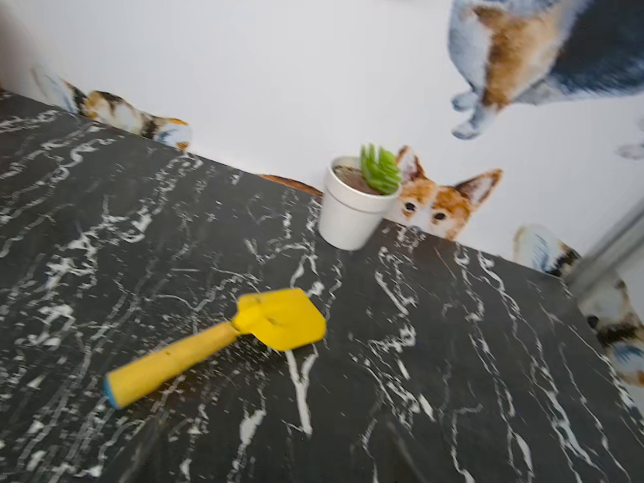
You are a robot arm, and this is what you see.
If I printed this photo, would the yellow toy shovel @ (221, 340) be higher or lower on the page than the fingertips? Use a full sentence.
The yellow toy shovel @ (221, 340) is higher in the photo.
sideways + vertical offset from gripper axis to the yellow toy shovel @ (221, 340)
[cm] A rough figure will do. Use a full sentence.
The sideways and vertical offset from the gripper's axis to the yellow toy shovel @ (221, 340) is 4 cm left and 10 cm down.
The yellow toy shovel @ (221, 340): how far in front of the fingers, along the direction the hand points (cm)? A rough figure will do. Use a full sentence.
The approach-axis offset between the TCP and the yellow toy shovel @ (221, 340) is 15 cm.
